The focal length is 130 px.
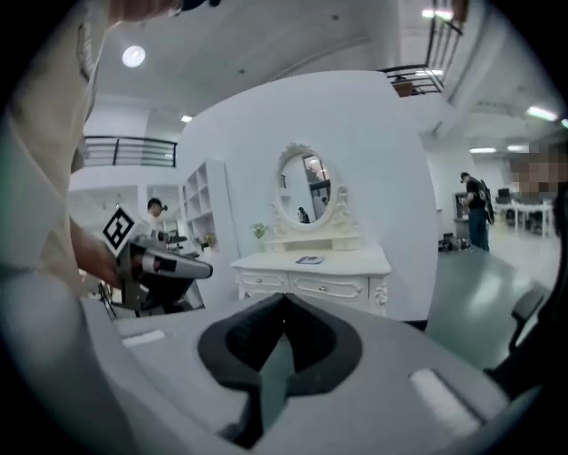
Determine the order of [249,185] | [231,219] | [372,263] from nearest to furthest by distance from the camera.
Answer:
[372,263]
[249,185]
[231,219]

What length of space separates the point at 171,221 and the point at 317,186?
13.558ft

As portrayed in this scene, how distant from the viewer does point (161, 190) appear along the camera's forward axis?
274.8cm

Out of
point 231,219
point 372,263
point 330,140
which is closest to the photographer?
point 372,263

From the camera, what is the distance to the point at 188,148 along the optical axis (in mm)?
2257

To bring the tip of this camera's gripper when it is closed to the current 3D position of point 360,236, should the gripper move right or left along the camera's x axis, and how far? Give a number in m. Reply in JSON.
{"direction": "right", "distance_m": 0.480}

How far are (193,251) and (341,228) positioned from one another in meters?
2.106

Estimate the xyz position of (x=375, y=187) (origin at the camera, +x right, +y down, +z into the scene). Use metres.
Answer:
(0.625, -0.269, 0.797)

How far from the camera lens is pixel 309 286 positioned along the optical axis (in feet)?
2.192

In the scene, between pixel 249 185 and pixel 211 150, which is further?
pixel 211 150

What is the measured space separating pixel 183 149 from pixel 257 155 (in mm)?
2585

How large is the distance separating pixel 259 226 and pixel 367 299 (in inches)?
37.59

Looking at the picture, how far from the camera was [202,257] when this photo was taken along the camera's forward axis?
1.415 m

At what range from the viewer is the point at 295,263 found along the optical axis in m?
0.758

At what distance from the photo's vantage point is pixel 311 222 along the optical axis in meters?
1.065

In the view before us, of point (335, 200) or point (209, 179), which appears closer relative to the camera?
point (335, 200)

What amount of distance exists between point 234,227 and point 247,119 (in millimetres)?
1339

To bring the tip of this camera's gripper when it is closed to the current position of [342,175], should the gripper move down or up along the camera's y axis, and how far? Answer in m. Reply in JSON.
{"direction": "up", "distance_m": 0.427}

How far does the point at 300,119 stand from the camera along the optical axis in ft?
3.271

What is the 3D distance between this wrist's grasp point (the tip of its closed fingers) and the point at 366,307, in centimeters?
65.4

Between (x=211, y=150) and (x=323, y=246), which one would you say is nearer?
(x=323, y=246)

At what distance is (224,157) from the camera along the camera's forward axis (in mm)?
1600

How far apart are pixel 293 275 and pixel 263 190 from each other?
90.6 cm

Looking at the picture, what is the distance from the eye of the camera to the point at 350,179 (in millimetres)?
882

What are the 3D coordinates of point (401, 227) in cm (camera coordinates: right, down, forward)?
(78.6, 0.4, 73.4)

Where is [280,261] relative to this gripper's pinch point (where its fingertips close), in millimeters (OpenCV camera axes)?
(-22, 175, 745)

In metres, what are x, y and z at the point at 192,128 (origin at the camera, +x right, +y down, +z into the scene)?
(-1.969, -2.092, 2.150)
